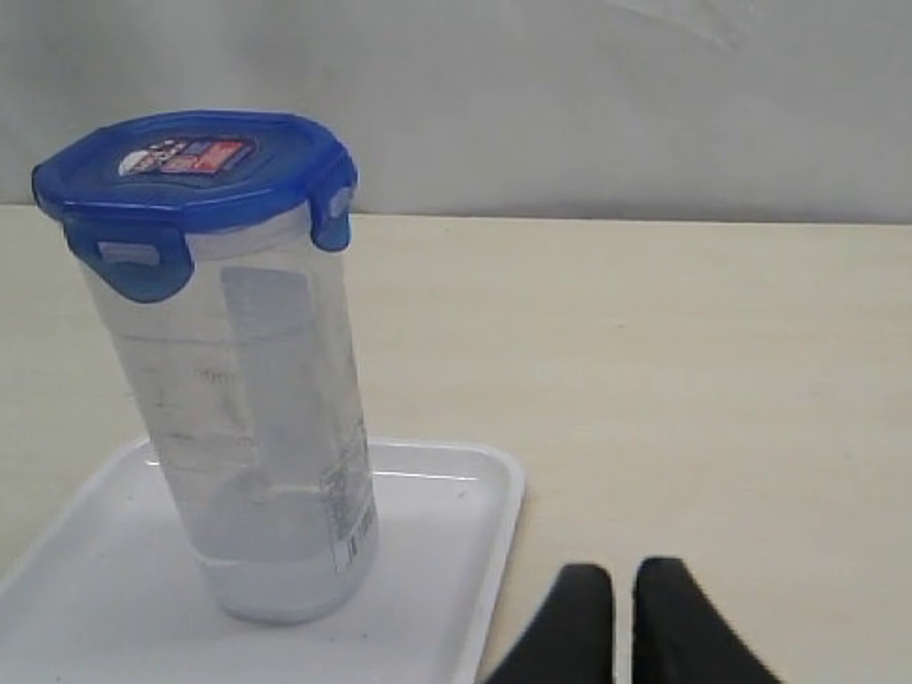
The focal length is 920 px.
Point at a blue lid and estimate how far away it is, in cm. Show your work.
Position in the image: (156, 178)
Endpoints: (66, 232), (347, 153)
Apparent size = √((347 − 66)² + (232 − 153)²) = 292 px
Real size ≈ 8.2 cm
Depth = focal length × real size ÷ apparent size = 920 × 8.2 ÷ 292 = 25.8 cm
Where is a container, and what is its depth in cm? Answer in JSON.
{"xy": [206, 220], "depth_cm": 25.1}
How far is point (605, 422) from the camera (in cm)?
48.4
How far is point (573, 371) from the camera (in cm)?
52.6
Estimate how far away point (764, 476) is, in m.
0.449
